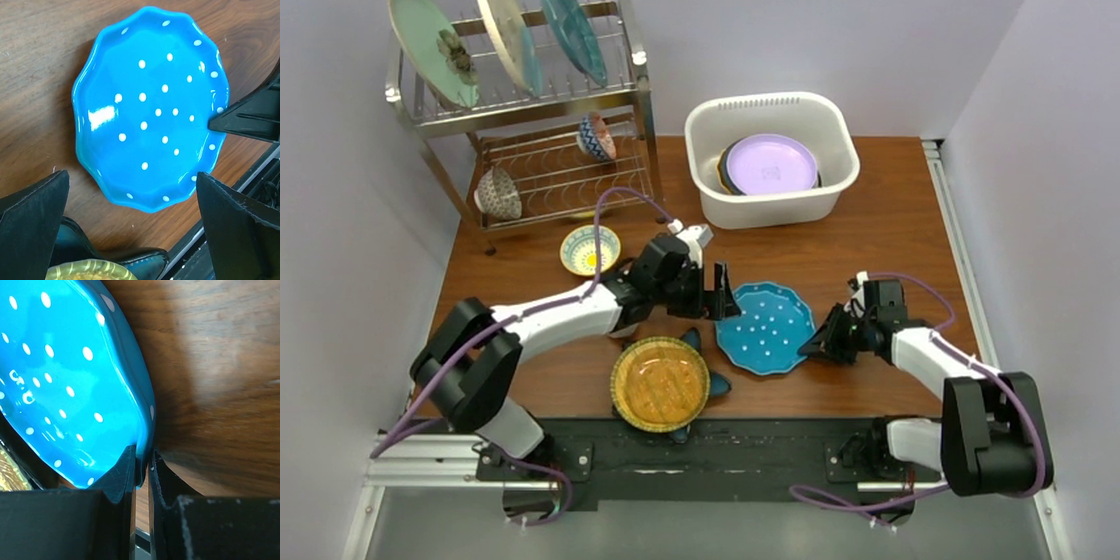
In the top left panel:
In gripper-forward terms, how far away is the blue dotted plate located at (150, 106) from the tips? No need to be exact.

about 10 cm

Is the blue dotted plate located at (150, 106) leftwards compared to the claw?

no

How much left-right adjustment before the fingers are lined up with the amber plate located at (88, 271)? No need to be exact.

left: 4 cm

